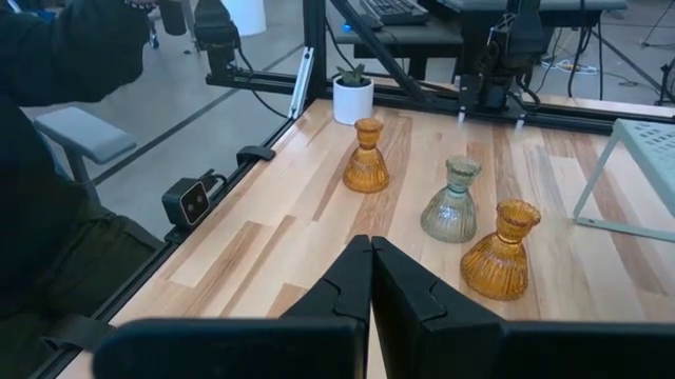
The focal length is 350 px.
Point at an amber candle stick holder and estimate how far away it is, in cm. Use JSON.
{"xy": [493, 266], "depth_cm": 33.8}
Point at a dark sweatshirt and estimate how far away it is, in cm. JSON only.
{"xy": [71, 57], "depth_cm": 44.3}
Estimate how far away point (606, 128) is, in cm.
60.9
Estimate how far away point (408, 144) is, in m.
0.585
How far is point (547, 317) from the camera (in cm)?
32.6
